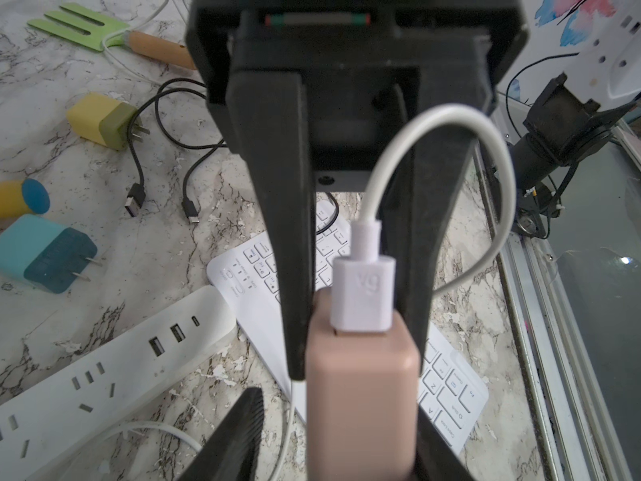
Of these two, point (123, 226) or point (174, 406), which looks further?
point (123, 226)

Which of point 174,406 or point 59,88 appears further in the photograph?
point 59,88

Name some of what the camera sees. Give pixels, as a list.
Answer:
- white USB plug [363, 297]

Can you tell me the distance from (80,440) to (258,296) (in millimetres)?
131

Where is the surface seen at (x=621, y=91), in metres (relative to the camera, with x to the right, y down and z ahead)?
(0.308, -0.143, 0.275)

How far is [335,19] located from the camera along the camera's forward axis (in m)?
0.070

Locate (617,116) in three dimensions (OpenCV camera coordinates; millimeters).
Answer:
(330, -129, 298)

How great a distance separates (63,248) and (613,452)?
503 mm

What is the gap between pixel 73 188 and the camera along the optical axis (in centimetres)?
24.5

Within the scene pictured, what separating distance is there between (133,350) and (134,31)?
0.367 meters

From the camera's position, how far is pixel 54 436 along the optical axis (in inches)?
5.82

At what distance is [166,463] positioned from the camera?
0.172m

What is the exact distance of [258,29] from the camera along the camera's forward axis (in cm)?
6.7

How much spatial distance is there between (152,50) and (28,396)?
1.188ft

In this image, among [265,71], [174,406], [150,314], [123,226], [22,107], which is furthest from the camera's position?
[22,107]

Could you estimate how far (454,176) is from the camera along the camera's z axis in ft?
0.211

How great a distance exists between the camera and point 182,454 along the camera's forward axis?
176 mm

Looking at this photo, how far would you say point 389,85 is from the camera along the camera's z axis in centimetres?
6.8
